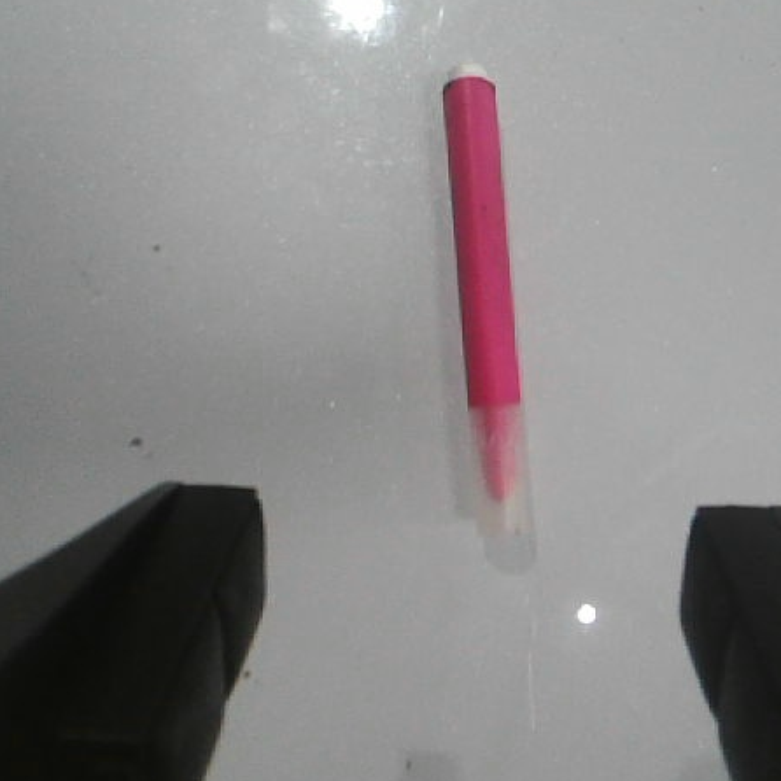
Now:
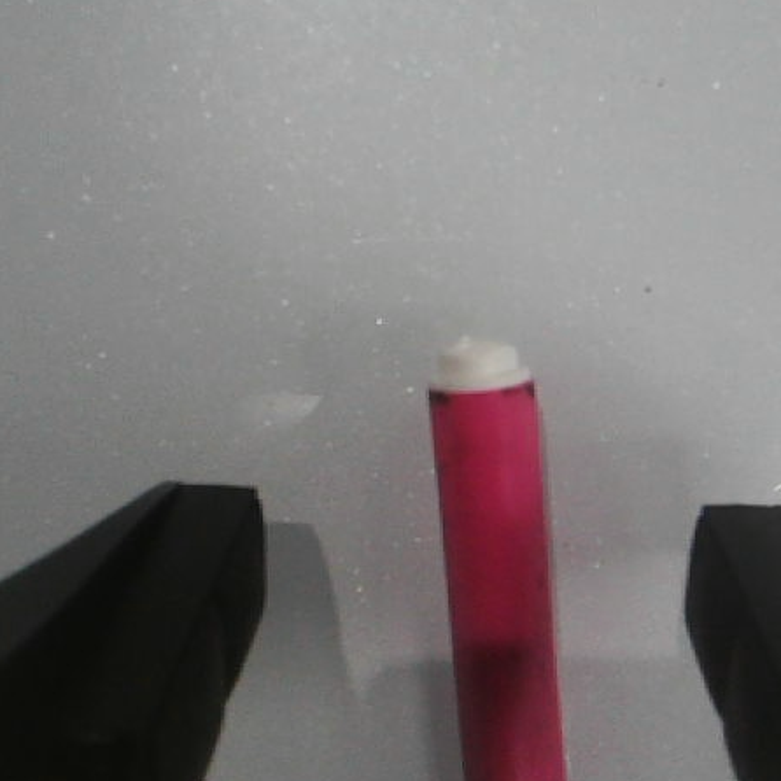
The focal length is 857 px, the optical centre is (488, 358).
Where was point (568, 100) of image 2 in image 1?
out of view
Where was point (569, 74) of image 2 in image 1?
out of view
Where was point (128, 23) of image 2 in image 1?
out of view
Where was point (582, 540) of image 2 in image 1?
[510, 181]
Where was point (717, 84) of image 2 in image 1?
out of view
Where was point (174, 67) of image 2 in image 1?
out of view
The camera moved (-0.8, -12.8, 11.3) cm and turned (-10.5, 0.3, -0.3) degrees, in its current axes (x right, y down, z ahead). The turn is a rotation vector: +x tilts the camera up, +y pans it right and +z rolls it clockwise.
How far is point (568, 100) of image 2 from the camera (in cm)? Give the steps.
Match in image 1: out of view, so can't triangulate
Depth ≈ 12.8 cm
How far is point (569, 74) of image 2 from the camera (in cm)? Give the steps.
Match in image 1: out of view, so can't triangulate
Depth ≈ 12.7 cm
